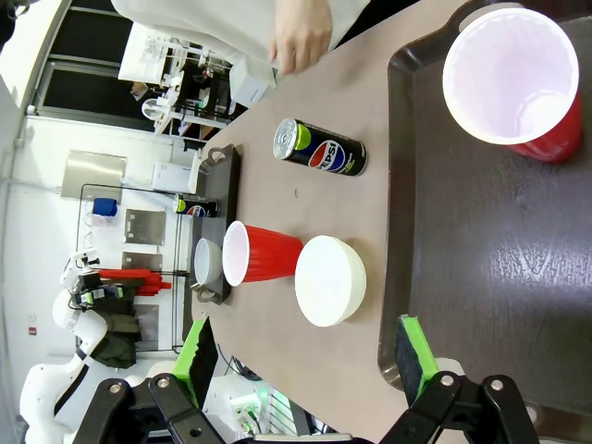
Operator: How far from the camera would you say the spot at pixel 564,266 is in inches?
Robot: 8.3
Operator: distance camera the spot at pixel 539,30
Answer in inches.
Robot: 5.8
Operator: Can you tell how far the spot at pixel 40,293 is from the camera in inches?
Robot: 139.8
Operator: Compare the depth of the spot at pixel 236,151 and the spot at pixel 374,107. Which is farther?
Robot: spot at pixel 236,151
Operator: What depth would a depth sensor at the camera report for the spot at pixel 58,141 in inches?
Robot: 151.9
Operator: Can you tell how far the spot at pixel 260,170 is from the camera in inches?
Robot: 27.1
